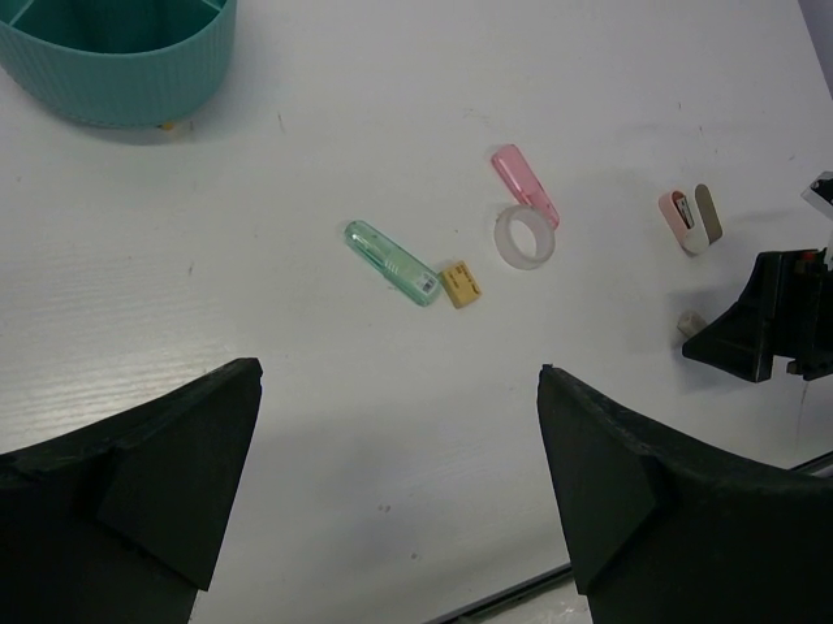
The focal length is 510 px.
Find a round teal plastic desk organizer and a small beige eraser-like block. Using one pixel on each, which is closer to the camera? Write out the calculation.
Round teal plastic desk organizer: pixel (122, 64), depth ≈ 26.9 cm
Small beige eraser-like block: pixel (461, 286), depth ≈ 40.3 cm
Depths: 26.9 < 40.3
Closer to the camera: round teal plastic desk organizer
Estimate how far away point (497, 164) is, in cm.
44.6
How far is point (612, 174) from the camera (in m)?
0.50
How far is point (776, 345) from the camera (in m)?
0.39
